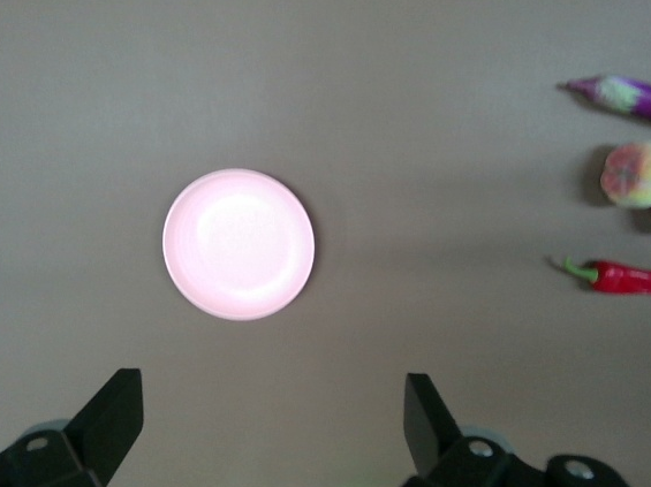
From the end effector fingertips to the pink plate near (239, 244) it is 443 mm.
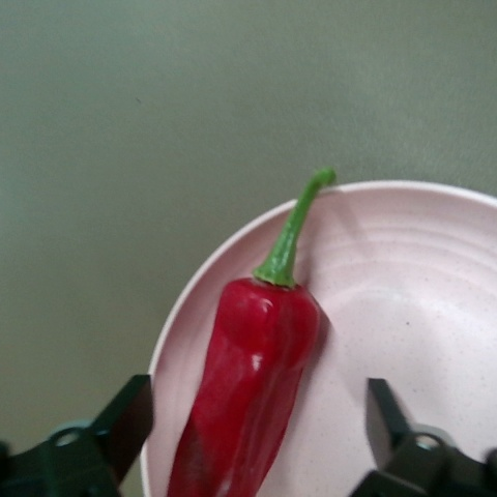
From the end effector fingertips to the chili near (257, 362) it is 31 mm.
